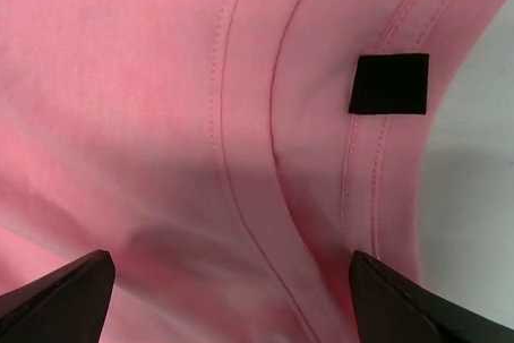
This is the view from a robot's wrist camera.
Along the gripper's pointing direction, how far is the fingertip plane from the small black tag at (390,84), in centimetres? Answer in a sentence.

Counting only the direction the gripper points, the small black tag at (390,84) is ahead of the jaw tips by 2.4 cm.

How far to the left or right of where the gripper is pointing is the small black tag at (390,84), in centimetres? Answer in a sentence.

The lateral move that lines the hand up with the small black tag at (390,84) is 4.5 cm to the right.

